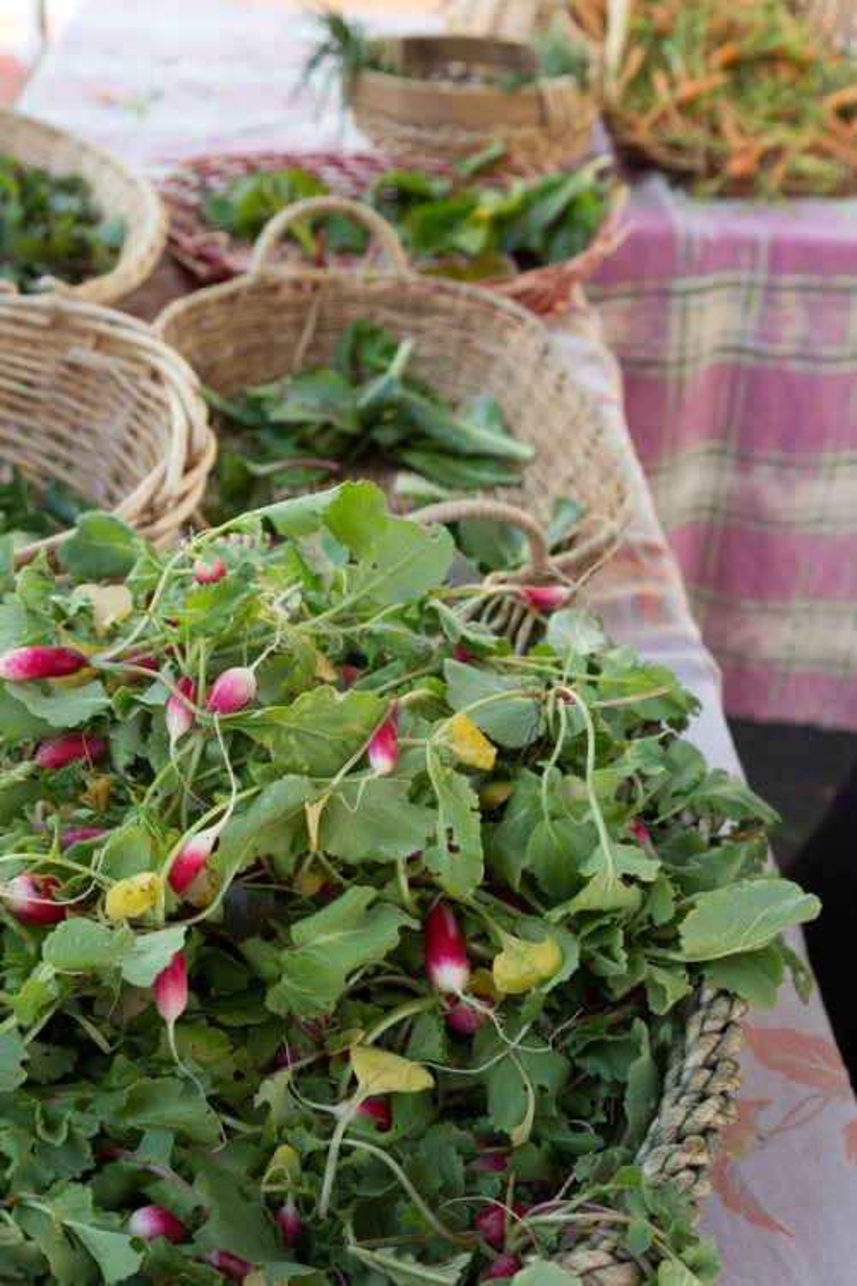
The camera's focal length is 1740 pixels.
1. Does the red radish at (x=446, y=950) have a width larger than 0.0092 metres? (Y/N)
Y.
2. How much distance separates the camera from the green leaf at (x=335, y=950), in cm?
About 90.5 centimetres.
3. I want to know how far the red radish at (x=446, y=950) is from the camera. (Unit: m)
Depth: 0.930 metres.
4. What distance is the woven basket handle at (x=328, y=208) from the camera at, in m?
1.502 metres from the camera.
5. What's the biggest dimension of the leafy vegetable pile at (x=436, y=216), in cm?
It measures roughly 37.3 centimetres.
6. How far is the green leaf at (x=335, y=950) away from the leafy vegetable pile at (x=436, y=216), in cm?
The distance is about 90.8 centimetres.
